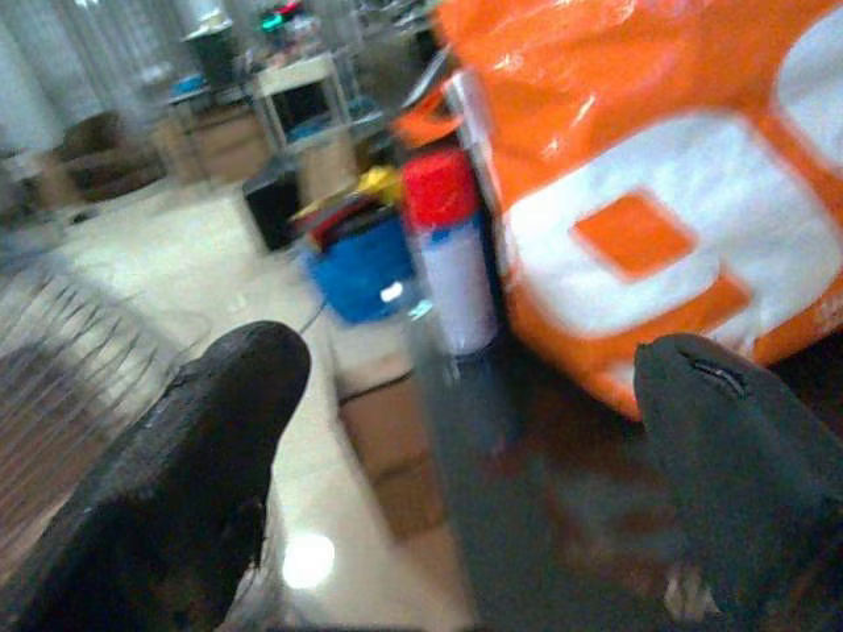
(1) How wide do my fingers need to spread to hold the red-capped spray can?
Solution: ~5.7 centimeters.
(2) How long is the red-capped spray can please?
Solution: ~19.3 centimeters.
(3) Is the orange bag or the red-capped spray can the nearer one?
Solution: The orange bag.
